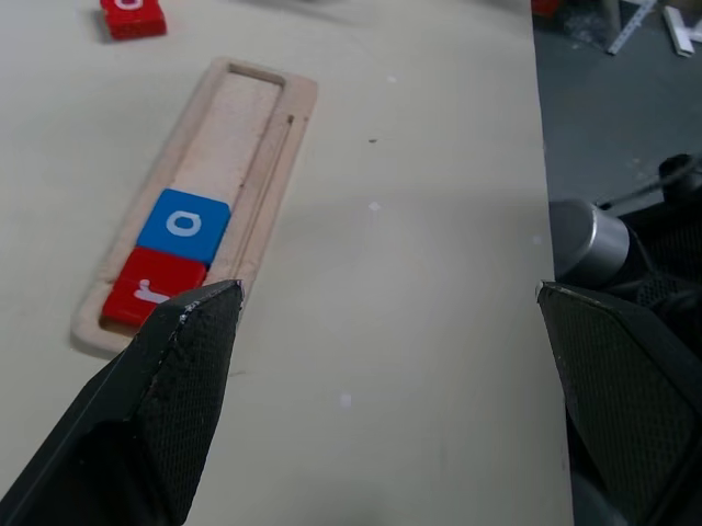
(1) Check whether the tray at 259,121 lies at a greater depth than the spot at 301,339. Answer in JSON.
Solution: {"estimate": true}
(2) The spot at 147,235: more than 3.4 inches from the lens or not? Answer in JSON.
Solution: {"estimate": true}
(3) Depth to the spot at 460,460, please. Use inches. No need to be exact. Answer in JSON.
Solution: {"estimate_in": 7}
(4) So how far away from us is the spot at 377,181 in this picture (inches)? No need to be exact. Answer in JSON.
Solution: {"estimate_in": 9}
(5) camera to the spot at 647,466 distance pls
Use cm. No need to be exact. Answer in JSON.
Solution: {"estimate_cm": 7}
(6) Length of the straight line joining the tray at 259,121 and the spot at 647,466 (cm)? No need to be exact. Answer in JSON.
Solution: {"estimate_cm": 21}
